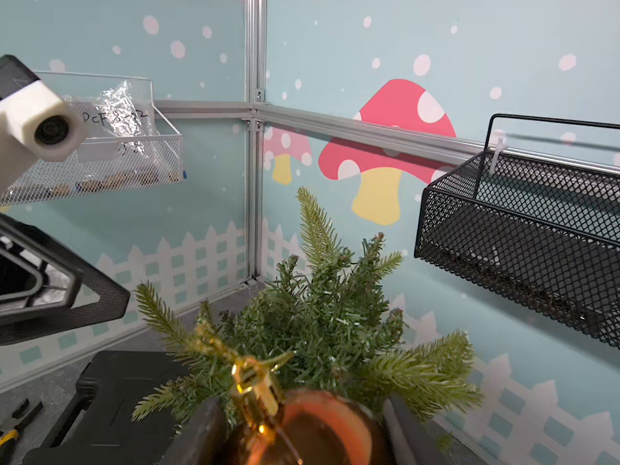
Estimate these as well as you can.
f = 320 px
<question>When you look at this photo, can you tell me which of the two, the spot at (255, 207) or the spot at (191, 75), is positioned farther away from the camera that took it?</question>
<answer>the spot at (255, 207)</answer>
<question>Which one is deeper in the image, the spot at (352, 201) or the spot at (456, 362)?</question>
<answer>the spot at (352, 201)</answer>
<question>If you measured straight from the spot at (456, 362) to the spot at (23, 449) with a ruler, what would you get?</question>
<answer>24.2 inches</answer>
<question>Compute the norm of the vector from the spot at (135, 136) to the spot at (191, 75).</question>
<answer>9.7 inches</answer>
